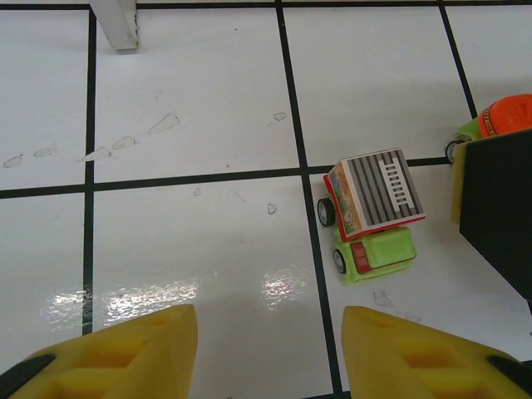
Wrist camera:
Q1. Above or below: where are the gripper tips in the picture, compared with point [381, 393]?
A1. The gripper tips appear above point [381, 393] in the picture.

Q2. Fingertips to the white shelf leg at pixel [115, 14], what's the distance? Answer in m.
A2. My estimate: 0.144 meters.

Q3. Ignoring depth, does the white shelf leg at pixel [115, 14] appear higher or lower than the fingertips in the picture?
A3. In the picture, the white shelf leg at pixel [115, 14] appears higher than the fingertips.

